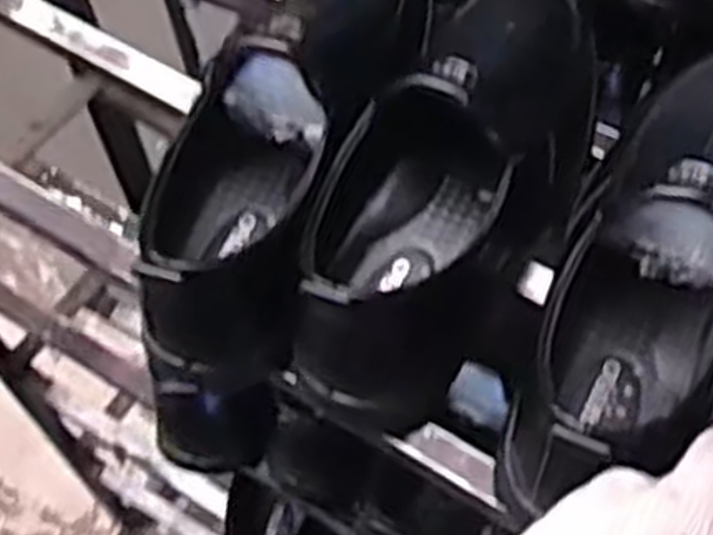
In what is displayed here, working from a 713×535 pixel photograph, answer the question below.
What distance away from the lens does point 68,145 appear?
1.01 meters

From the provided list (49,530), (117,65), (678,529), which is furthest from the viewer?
(49,530)

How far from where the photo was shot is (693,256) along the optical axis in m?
0.54

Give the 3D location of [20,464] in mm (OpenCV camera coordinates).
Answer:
(-501, 294, 1768)

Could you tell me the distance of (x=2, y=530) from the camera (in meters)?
1.72

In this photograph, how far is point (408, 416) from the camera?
575 millimetres

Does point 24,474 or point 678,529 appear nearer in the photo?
point 678,529

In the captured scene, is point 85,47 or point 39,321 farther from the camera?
point 39,321

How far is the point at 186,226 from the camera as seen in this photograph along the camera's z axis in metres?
0.60

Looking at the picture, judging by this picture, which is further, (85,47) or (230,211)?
(85,47)

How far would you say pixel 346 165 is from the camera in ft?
1.88

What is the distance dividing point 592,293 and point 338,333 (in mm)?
137

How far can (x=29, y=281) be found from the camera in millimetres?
1957

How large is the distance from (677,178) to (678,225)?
0.03 meters

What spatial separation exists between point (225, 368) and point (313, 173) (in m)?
0.11

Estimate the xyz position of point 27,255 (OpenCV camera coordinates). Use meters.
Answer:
(-0.553, -0.022, 1.979)

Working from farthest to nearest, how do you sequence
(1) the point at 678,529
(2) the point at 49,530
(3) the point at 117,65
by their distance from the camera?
1. (2) the point at 49,530
2. (3) the point at 117,65
3. (1) the point at 678,529

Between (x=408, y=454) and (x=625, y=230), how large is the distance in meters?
0.16

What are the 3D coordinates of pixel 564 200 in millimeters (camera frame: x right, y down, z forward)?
(112, -36, 613)

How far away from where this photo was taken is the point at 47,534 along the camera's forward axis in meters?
1.74

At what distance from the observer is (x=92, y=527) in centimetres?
175.0

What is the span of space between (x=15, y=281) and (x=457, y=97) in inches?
59.72

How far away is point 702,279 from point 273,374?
22.1 centimetres
